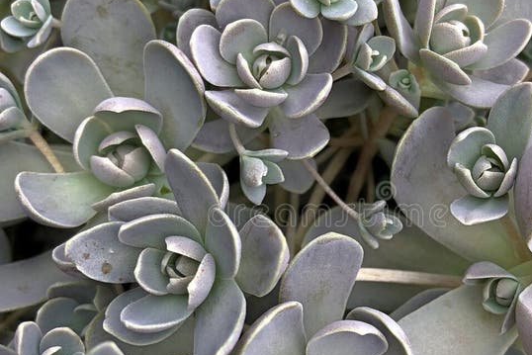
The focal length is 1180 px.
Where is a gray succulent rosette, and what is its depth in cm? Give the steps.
Pixel: (180, 260)
Edges: (63, 254), (285, 264)
Apparent size = √((285 - 63)² + (264 - 254)²) = 222 px
True size ≈ 5.9 cm
Depth = focal length · true size / apparent size = 1180 · 5.9 / 222 = 31.4 cm
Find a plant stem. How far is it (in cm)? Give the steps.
Pixel: (408, 277)
Edges: (357, 274), (460, 281)
Apparent size = √((460 - 357)² + (281 - 274)²) = 103 px
True size ≈ 3.0 cm
Depth = focal length · true size / apparent size = 1180 · 3.0 / 103 = 34.4 cm
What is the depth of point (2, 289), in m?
0.35
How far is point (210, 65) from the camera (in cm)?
33.1
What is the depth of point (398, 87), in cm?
34.8
